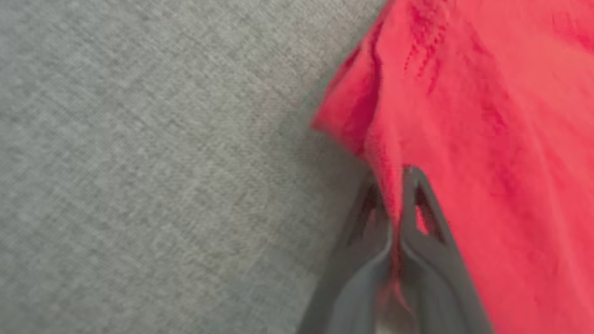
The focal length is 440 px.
A string stretched from pixel (121, 285) to pixel (258, 186) would measure 0.035 m.
The camera is separated from pixel (258, 186) by 0.110 m.
Pixel (563, 291) is at a depth of 0.130 m.
The distance separating pixel (85, 155) and pixel (563, 291) is roughly 0.140 m.
In the real scene, pixel (114, 245) and pixel (90, 155) are separated by 0.019 m, point to point.
The range from the camera to pixel (85, 155) is 0.097 m.
The estimated depth of pixel (90, 155) from the camera is 0.097 m.
